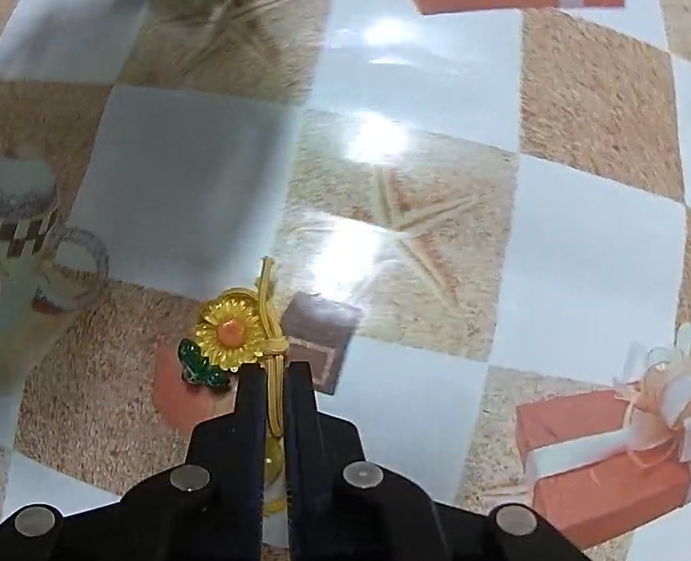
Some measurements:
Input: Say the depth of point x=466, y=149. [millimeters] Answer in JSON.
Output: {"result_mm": 144}
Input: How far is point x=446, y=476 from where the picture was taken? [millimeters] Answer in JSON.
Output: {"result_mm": 129}
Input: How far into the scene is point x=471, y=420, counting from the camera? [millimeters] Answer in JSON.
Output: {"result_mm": 132}
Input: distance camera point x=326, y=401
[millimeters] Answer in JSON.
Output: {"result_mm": 131}
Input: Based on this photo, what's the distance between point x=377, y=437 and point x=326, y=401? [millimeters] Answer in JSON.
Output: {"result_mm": 17}
